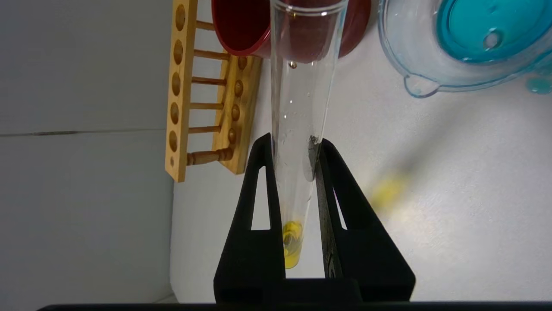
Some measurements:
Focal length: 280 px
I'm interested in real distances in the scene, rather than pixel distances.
[INFO] direct distance pixel [115, 73]–pixel [165, 87]: 79 millimeters
[INFO] pixel [115, 73] z distance from camera: 420 millimeters
[INFO] camera-nearest of pixel [23, 265] and pixel [129, 292]: pixel [23, 265]
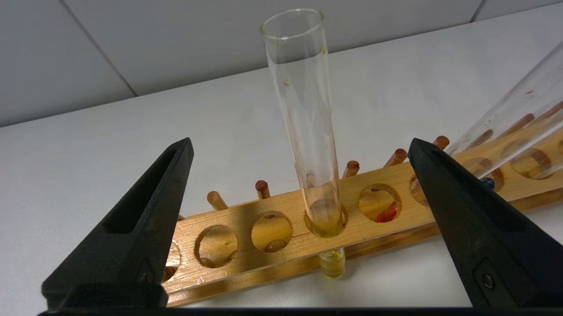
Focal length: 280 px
[INFO] direct distance pixel [90, 303]–pixel [120, 248]: 13 millimeters
[INFO] pixel [120, 248] z distance from camera: 70 millimeters
[INFO] camera-nearest of pixel [90, 303] and pixel [249, 231]: pixel [90, 303]
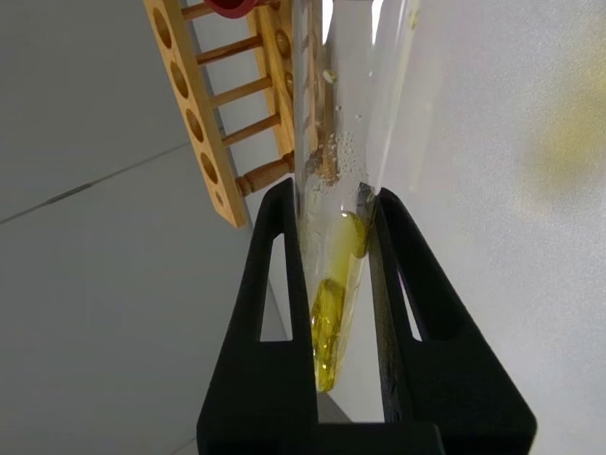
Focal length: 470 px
[INFO] direct distance pixel [583, 1]–pixel [143, 315]: 535 millimeters
[INFO] pixel [512, 230] z distance from camera: 227 millimeters
[INFO] camera-nearest of pixel [354, 89] and pixel [143, 315]: pixel [354, 89]
